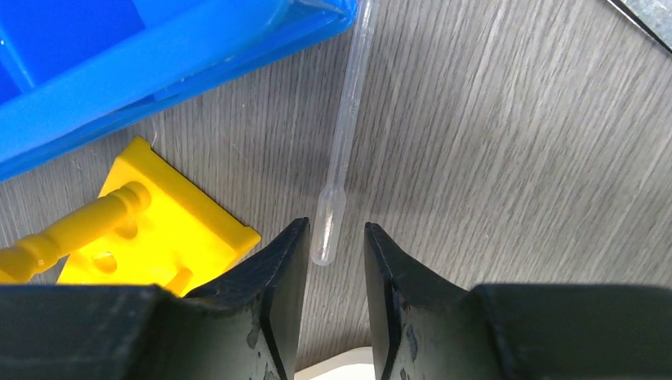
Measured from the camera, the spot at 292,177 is 0.16 meters away.
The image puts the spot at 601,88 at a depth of 0.12 meters.
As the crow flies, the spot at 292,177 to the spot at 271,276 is 0.08 meters.
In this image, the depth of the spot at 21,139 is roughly 0.08 meters.
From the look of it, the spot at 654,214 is 0.13 meters from the camera.
